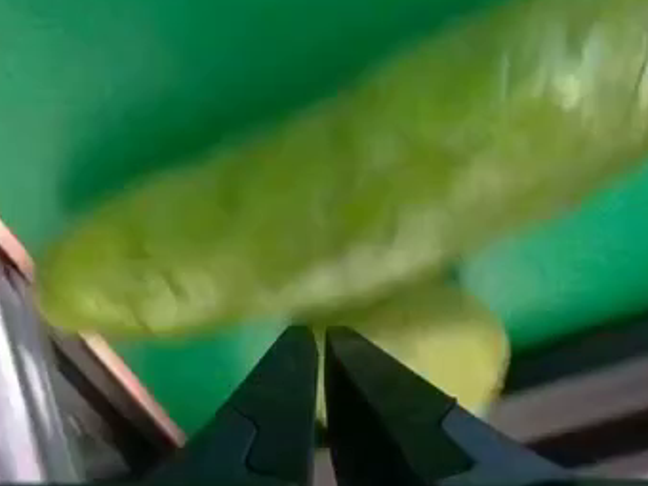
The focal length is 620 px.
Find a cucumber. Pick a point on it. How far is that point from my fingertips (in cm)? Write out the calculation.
Where the fingertips would meet: at (336, 364), depth: about 10.9 cm
Cucumber: at (448, 155), depth: about 12.4 cm
Forward = object depth - fingertip depth = 12.4 - 10.9 = 1.5 cm
Right of the fingertips: about 2.4 cm
Down from the fingertips: about -3.9 cm
Straight-line distance = sqrt(forward^2 + right^2 + down^2) = sqrt(1.5^2 + 2.4^2 + (-3.9)^2) = 4.8 cm
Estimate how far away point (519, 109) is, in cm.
11.9
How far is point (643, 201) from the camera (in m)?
0.177
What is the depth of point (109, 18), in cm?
13.9
